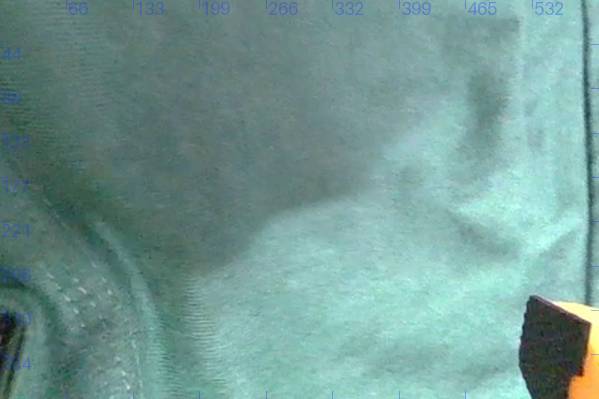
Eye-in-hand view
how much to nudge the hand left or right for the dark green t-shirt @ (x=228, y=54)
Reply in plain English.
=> About 0.007 m to the left.
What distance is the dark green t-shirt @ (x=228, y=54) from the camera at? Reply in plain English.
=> Depth: 0.108 m.
